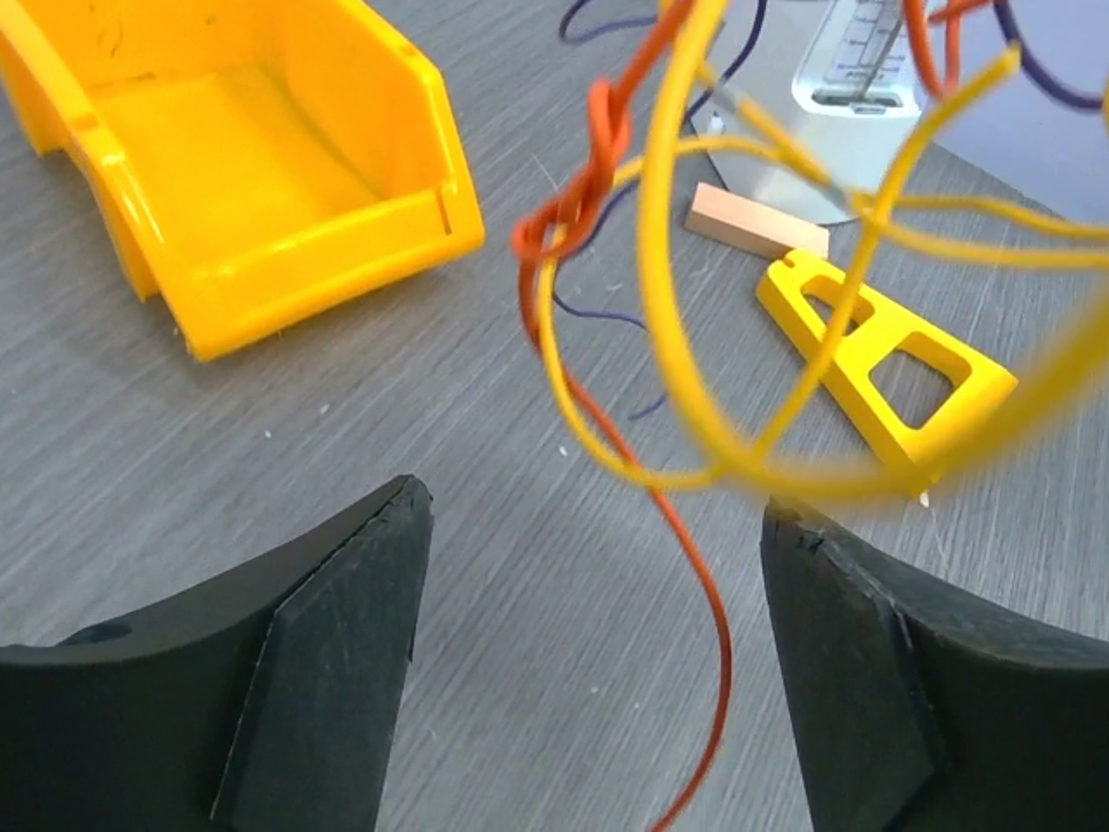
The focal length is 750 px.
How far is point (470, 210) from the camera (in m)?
0.300
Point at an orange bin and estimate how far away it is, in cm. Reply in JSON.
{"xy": [245, 117], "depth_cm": 34.8}
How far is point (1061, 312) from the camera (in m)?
0.436
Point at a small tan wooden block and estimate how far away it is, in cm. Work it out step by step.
Location: (730, 217)
Endpoints: (692, 204), (826, 255)
Size in pixels = sqrt((826 - 692)^2 + (255 - 204)^2) = 143 px
Real size: about 7.5 cm
Depth = focal length * real size / size in pixels = 750 * 7.5 / 143 = 39.3 cm
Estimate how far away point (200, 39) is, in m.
0.339
